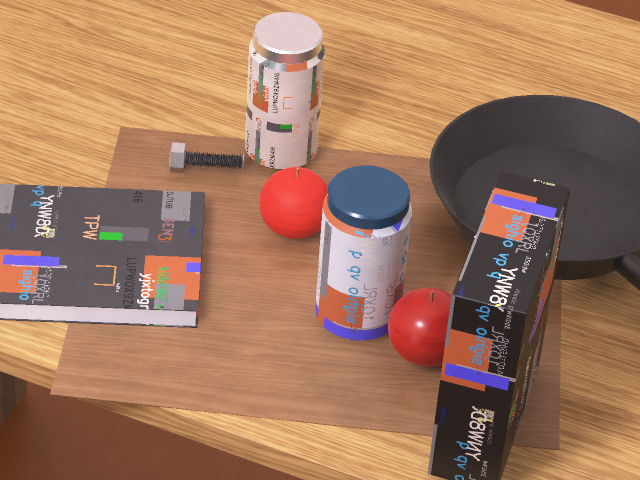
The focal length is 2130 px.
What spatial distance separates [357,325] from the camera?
1848mm

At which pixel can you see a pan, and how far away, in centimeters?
(553,154), 207.0 centimeters

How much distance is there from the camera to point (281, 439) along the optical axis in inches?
69.93

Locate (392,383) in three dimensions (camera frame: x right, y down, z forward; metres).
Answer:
(0.062, 0.123, 1.831)

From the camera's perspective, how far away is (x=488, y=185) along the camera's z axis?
79.90 inches

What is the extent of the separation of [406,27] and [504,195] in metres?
0.546

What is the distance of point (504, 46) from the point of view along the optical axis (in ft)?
7.236

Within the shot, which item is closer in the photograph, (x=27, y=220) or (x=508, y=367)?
(x=508, y=367)

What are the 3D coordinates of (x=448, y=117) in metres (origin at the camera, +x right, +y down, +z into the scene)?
(0.127, -0.121, 2.112)

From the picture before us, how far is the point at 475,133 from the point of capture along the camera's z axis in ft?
6.731

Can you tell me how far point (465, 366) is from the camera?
5.456 feet

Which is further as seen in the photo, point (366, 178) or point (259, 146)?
point (259, 146)

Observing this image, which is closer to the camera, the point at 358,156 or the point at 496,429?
the point at 496,429

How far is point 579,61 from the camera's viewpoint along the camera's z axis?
219.4cm

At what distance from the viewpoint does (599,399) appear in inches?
72.14

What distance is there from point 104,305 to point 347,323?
0.694 feet

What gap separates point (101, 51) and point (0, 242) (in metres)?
0.326

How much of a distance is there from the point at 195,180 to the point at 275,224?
121 millimetres
